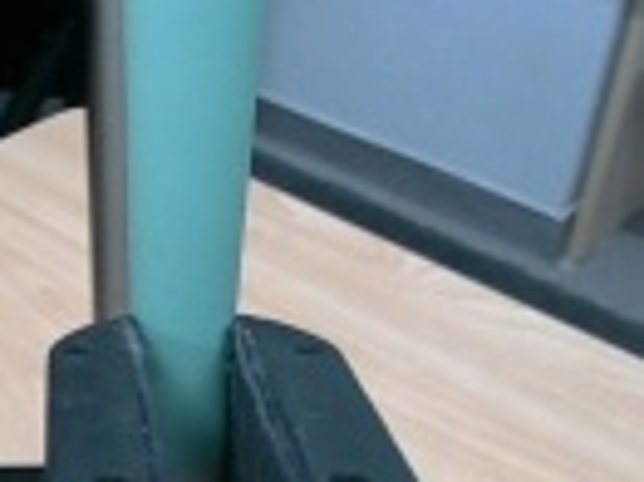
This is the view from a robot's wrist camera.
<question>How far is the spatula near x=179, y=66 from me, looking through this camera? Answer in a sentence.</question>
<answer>The camera is separated from the spatula near x=179, y=66 by 3.4 inches.</answer>
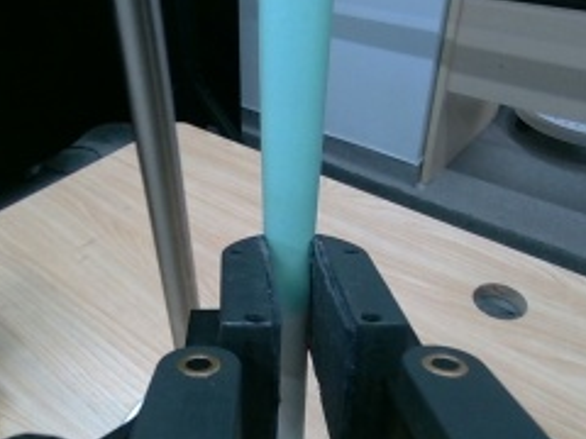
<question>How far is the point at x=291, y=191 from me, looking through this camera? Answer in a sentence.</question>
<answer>The camera is separated from the point at x=291, y=191 by 3.7 inches.</answer>
